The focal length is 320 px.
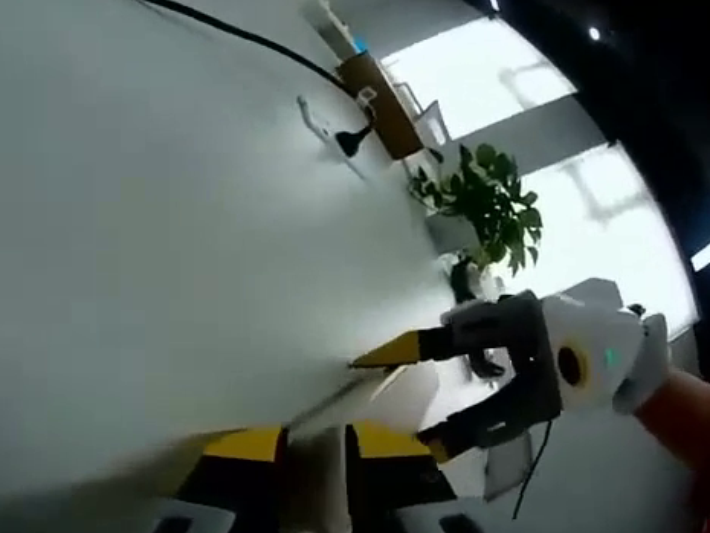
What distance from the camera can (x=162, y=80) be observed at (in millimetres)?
145

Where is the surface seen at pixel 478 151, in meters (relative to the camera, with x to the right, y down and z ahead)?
(0.396, -0.362, 0.926)

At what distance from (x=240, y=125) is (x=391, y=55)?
4533 millimetres

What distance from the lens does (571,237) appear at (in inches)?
88.31

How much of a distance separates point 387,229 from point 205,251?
36.2 centimetres

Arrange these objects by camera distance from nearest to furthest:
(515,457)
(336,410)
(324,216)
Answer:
(336,410)
(324,216)
(515,457)

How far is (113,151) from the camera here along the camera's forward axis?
10.5 cm

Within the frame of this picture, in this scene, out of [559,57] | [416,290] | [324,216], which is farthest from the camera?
[559,57]

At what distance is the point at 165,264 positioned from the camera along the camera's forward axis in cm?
11.8

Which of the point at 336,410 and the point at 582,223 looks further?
the point at 582,223

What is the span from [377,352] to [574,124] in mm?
3367

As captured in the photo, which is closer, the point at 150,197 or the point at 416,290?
the point at 150,197

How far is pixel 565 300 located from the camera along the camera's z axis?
160 mm

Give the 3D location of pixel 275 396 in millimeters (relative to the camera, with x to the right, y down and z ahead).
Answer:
(-39, 65, 148)

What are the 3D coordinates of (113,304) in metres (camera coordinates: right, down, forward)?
(-0.084, 0.013, 0.090)

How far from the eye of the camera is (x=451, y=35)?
11.206ft

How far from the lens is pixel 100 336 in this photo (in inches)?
3.17

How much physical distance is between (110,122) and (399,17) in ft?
17.943

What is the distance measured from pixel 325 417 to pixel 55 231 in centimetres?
16.9

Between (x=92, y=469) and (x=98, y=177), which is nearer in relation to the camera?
(x=92, y=469)

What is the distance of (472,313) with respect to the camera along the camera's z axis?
0.208 meters

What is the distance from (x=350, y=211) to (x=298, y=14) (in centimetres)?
72.2

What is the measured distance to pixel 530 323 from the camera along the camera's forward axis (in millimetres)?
190
